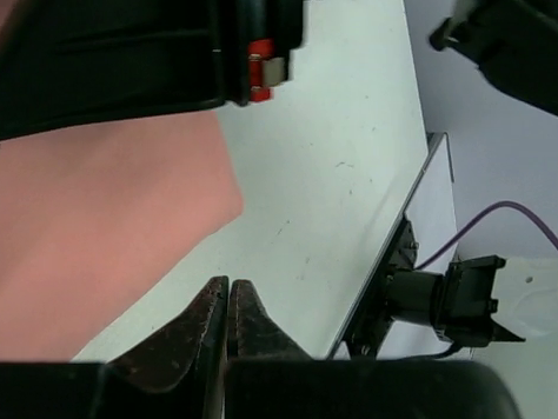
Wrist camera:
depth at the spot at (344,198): 0.465 metres
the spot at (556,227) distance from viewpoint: 0.745 metres
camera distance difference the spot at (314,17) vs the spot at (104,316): 0.177 metres
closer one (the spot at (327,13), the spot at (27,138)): The spot at (27,138)
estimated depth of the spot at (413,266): 0.631 metres
